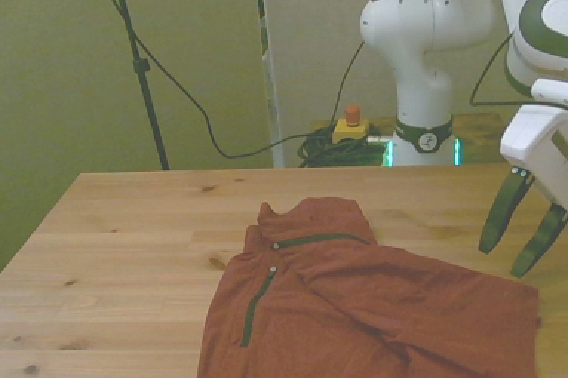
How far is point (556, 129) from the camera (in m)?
0.62
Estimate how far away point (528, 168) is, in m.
0.63
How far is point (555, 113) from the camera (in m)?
0.61
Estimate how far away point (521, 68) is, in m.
0.73
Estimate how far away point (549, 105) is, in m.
0.62
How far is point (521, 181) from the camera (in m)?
0.64
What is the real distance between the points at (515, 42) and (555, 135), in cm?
14.3
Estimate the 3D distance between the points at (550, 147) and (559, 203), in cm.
11.9
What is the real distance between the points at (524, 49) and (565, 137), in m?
0.12
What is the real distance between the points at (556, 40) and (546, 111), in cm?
9.7
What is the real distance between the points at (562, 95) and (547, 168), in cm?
8.0
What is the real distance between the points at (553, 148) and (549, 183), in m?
0.04
